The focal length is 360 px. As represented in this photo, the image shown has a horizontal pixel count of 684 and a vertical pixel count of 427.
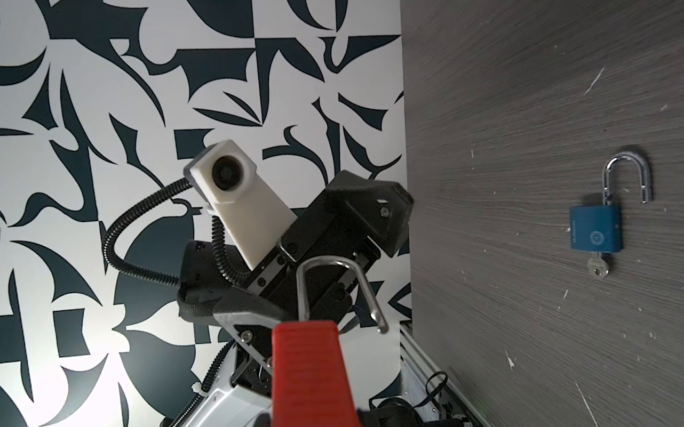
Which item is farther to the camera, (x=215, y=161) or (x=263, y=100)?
(x=263, y=100)

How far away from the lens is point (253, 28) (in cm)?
73.2

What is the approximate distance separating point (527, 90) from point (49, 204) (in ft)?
2.709

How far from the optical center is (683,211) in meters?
0.249

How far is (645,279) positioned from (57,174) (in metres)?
0.884

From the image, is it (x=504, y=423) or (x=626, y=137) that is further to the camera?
(x=504, y=423)

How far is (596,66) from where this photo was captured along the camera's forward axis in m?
0.306

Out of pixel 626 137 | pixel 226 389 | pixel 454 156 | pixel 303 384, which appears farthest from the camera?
pixel 454 156

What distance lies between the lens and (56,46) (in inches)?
26.09

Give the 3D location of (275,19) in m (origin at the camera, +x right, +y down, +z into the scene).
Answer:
(-0.142, -0.371, 0.739)

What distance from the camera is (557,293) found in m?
0.357

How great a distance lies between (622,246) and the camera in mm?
290

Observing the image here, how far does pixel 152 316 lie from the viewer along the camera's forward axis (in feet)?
2.356

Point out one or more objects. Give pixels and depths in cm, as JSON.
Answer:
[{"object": "small key", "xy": [598, 268], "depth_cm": 30.5}]

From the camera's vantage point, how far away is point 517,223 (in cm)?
40.9

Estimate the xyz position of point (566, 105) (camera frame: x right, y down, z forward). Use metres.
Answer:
(0.197, -0.089, 0.337)

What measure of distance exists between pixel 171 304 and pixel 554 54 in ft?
2.430

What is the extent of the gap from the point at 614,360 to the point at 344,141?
0.584 metres
